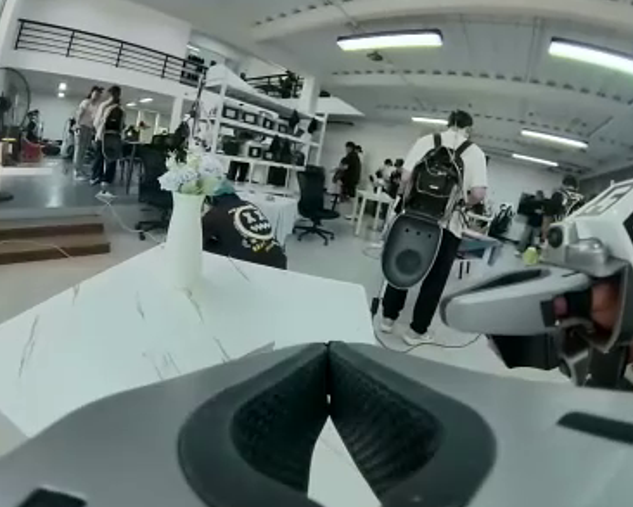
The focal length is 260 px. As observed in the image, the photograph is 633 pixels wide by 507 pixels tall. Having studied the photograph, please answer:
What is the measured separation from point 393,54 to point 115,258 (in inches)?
171.84

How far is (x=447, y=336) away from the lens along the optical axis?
79.16 inches

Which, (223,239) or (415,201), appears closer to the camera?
(223,239)

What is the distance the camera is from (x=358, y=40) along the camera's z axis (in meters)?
2.27

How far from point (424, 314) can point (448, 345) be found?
1.223 feet

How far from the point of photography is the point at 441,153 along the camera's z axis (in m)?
1.53

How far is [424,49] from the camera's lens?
2.69 m

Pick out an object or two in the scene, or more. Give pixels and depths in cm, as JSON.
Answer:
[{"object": "table", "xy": [125, 329], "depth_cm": 43.8}]

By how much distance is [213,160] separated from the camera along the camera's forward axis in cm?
59.0

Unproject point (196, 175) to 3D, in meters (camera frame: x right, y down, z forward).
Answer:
(-0.272, -0.170, 0.540)

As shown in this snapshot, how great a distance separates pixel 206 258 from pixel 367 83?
4716 mm

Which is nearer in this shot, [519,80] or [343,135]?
[519,80]

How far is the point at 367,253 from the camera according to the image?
3773mm

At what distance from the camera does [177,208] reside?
1.866 feet

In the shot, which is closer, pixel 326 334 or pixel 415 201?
pixel 326 334

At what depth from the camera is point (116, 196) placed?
293.1 centimetres

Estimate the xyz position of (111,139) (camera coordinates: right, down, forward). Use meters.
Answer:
(-3.104, -1.617, 3.100)

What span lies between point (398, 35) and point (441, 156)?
1547 mm
